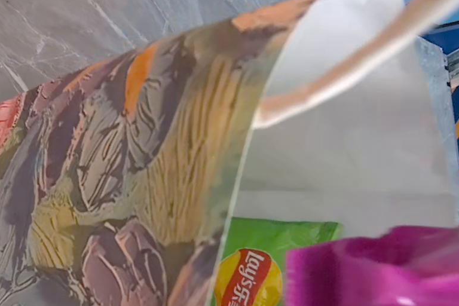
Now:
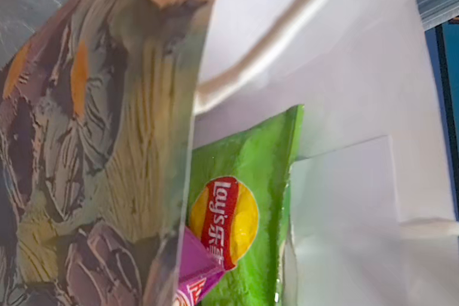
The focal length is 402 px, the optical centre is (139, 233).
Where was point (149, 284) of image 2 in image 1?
moved
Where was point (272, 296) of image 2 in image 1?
moved
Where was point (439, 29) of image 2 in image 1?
out of view
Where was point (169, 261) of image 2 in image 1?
moved
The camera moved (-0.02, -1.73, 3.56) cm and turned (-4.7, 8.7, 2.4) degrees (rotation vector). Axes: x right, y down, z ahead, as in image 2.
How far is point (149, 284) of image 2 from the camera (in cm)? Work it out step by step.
In image 1: it moved, so can't triangulate
Estimated depth ≈ 7.8 cm
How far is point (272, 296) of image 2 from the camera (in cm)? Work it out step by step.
In image 1: it moved, so can't triangulate
Estimated depth ≈ 16.3 cm
